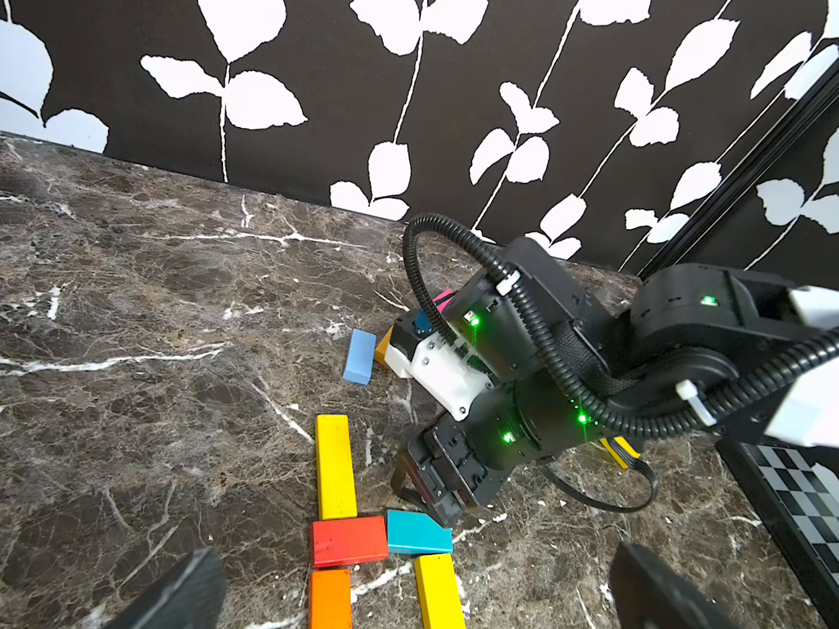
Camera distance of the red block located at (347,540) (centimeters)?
32.1 cm

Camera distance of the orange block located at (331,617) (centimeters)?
28.5 cm

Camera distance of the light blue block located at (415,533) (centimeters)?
34.3 cm

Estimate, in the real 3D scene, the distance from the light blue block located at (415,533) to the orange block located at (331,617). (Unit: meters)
0.089 m

